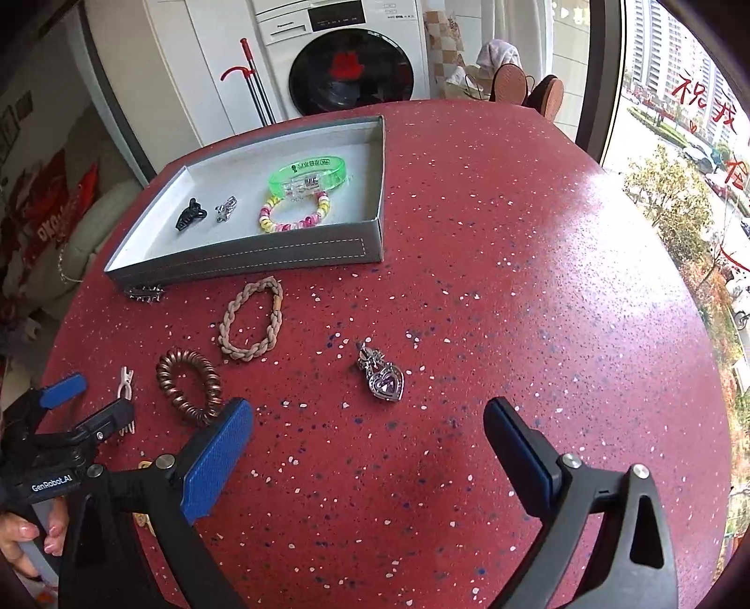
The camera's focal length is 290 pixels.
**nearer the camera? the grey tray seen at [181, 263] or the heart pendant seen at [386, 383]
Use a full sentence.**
Looking at the grey tray seen at [181, 263] and the heart pendant seen at [386, 383], what sits nearer the lens is the heart pendant.

